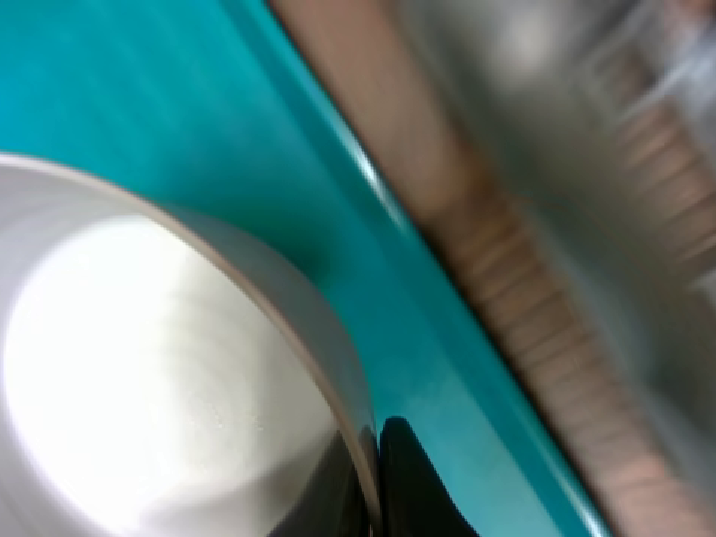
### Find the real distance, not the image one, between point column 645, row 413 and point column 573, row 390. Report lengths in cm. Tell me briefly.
It's about 2.4 cm.

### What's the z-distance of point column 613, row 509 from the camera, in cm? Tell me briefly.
Estimated at 17.2 cm.

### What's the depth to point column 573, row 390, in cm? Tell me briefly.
Approximately 16.8 cm.

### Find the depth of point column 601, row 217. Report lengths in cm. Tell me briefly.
That's 15.4 cm.

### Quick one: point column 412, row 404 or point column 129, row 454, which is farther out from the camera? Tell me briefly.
Point column 412, row 404 lies farther out.

